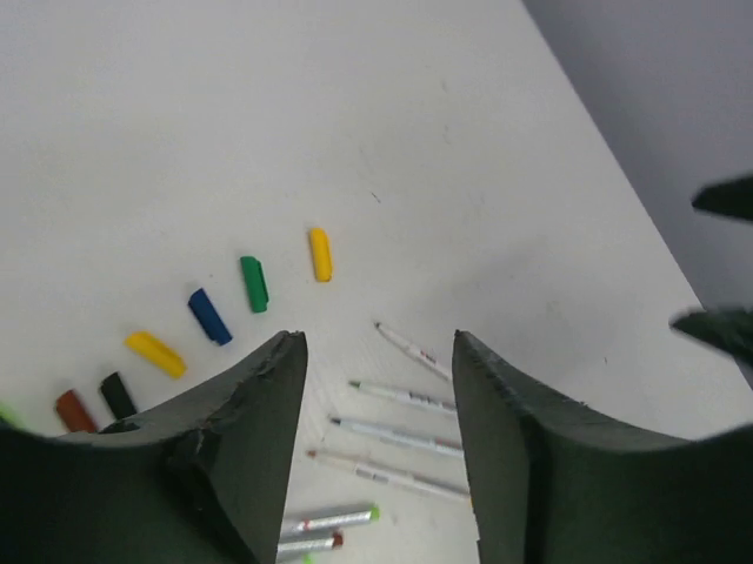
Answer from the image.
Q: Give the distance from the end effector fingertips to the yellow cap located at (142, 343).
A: Roughly 0.223 m
